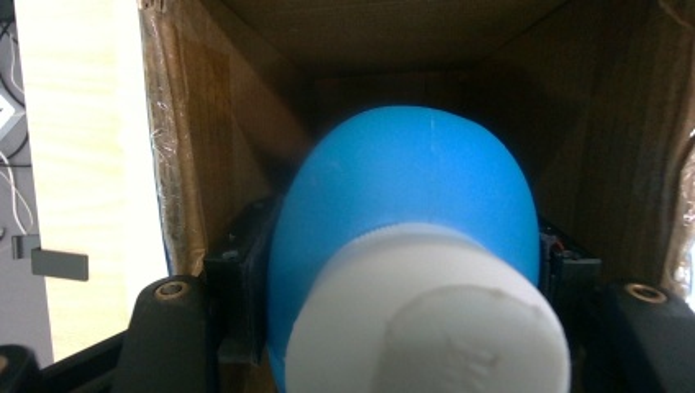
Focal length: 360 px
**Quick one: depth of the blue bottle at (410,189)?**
6.7 centimeters

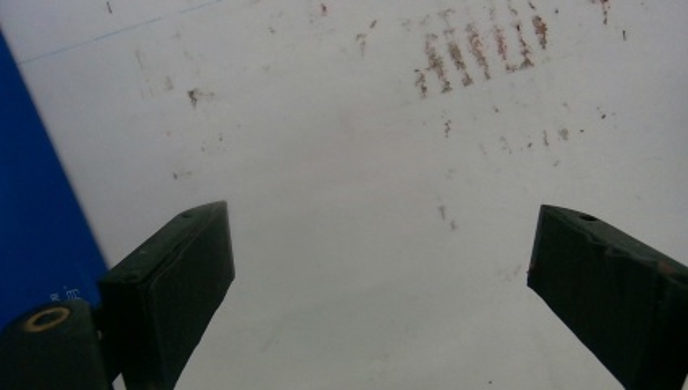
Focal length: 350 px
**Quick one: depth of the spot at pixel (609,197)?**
19.3 centimeters

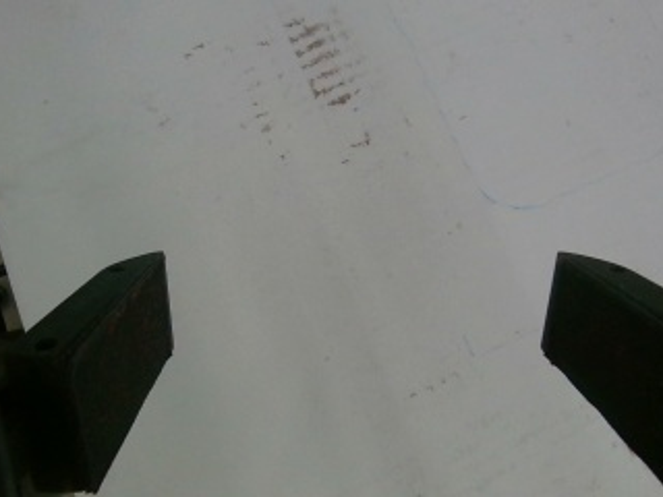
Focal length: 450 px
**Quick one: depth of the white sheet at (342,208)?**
29.6 centimeters

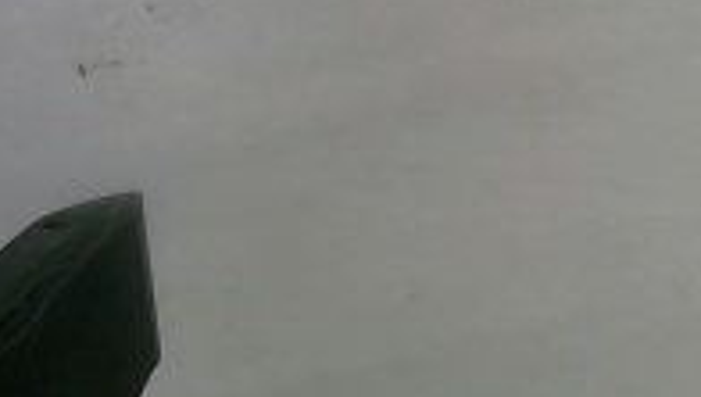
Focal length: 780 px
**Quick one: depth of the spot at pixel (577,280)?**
17.8 centimeters

